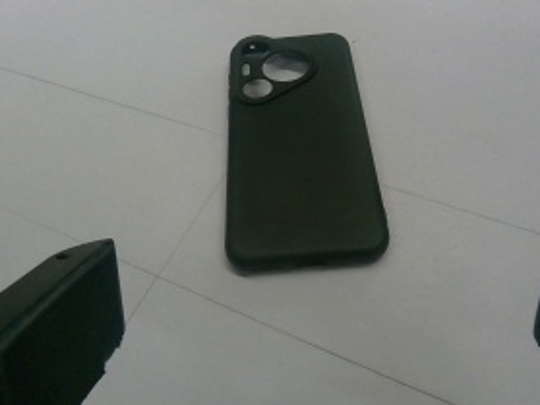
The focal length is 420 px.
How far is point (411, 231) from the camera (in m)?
0.209
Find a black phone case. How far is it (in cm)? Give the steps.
Position in the image: (304, 198)
Opposite edges: (228, 154), (369, 150)
Span in pixels = sqrt((369 - 228)^2 + (154 - 150)^2) = 141 px
Real span ≈ 7.6 cm
Depth = focal length * real span / span in pixels = 420 * 7.6 / 141 = 22.6 cm
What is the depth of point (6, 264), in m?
0.216
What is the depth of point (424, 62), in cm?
26.9
